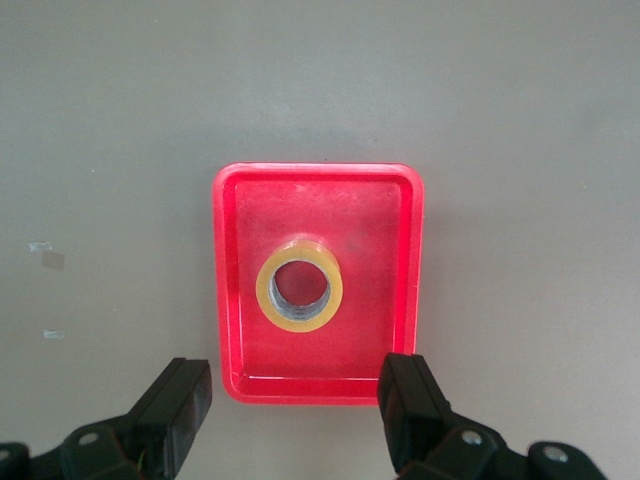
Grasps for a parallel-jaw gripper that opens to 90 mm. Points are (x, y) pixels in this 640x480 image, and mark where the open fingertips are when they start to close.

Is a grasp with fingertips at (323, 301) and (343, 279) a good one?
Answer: No

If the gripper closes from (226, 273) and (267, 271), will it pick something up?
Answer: No

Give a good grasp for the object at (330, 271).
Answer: [[318, 286], [348, 293]]

